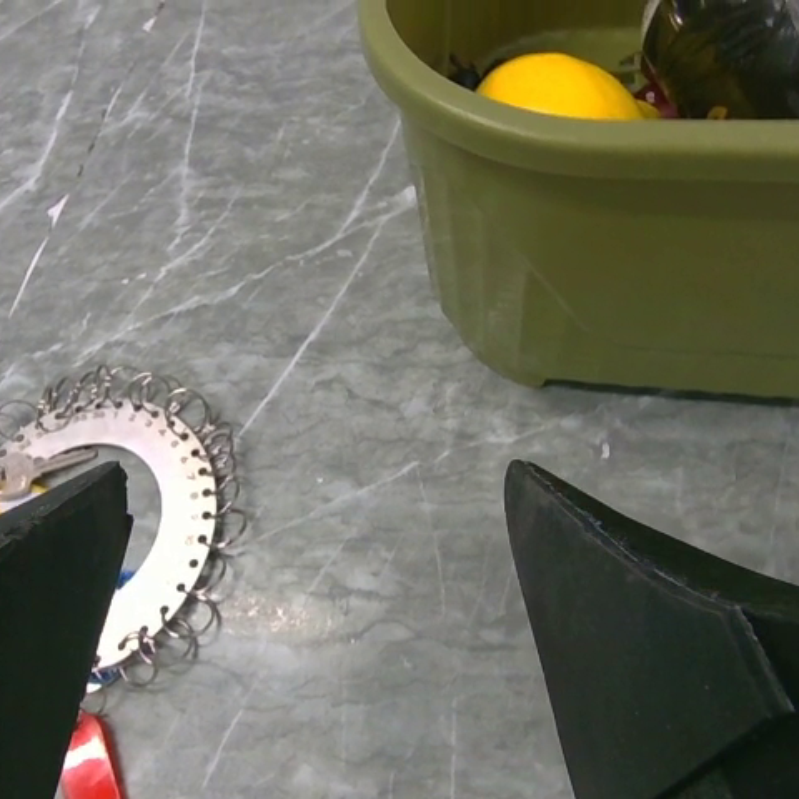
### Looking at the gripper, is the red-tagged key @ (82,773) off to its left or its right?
Left.

